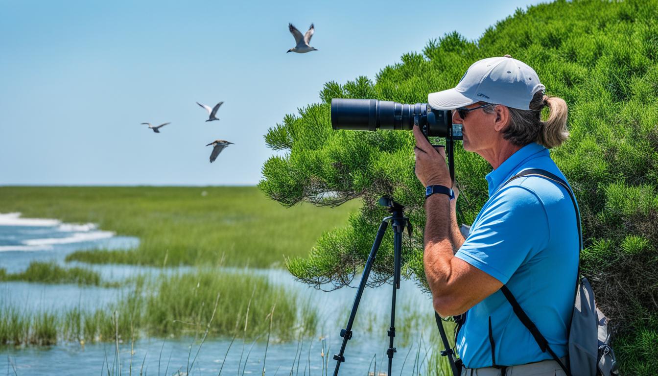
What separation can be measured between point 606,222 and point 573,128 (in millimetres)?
1006

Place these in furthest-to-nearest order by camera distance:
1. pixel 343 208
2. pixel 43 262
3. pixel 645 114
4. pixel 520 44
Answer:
pixel 343 208 → pixel 43 262 → pixel 520 44 → pixel 645 114

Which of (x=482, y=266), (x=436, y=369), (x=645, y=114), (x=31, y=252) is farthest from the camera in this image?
(x=31, y=252)

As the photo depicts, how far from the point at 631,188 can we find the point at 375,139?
8.13 feet

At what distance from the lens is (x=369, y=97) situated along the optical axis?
34.8ft

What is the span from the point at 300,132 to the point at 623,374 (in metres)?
3.52

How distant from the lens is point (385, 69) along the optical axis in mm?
11961

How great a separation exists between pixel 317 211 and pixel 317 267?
160 ft

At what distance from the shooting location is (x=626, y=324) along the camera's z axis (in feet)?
27.1

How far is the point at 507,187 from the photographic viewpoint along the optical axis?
13.0 ft

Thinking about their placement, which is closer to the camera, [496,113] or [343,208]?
[496,113]

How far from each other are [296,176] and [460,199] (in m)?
1.38

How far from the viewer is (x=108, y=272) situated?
30844mm

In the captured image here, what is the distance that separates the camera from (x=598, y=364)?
4.16 m

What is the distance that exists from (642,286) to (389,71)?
433 cm

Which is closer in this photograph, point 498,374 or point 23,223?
point 498,374

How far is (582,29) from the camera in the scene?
40.2ft

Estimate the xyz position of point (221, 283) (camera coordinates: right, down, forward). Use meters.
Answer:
(-1.76, 1.56, 21.48)

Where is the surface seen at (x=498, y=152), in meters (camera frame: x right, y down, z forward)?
(0.58, -0.12, 4.50)

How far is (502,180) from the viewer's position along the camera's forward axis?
4441 millimetres

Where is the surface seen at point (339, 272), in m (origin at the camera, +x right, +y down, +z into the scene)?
(0.08, 0.66, 10.27)

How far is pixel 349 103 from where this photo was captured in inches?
238
